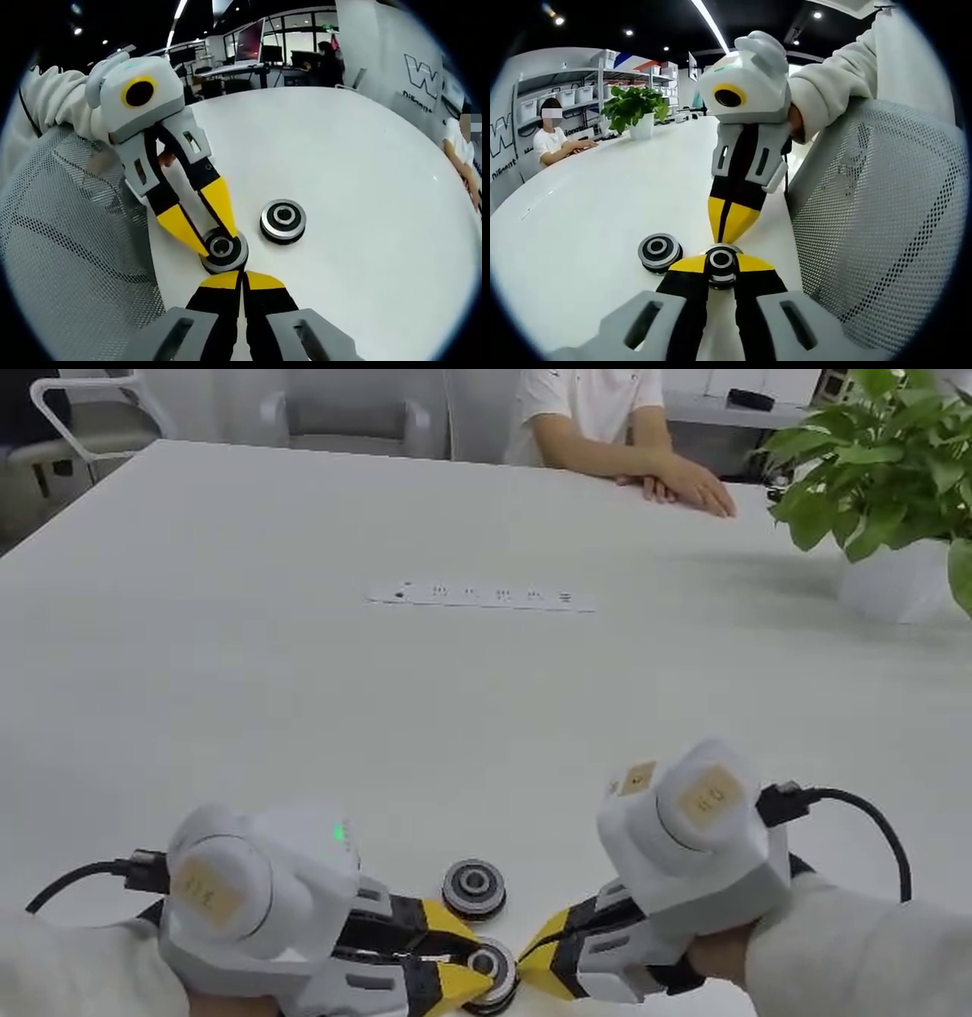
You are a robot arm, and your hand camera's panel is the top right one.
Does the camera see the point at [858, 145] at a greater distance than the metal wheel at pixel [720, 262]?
yes
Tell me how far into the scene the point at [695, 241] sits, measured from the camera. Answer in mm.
164 millimetres
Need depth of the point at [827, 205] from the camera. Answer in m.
0.167 metres
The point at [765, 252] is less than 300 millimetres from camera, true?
yes
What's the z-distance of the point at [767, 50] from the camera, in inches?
3.5 inches
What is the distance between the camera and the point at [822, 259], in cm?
13.2 centimetres
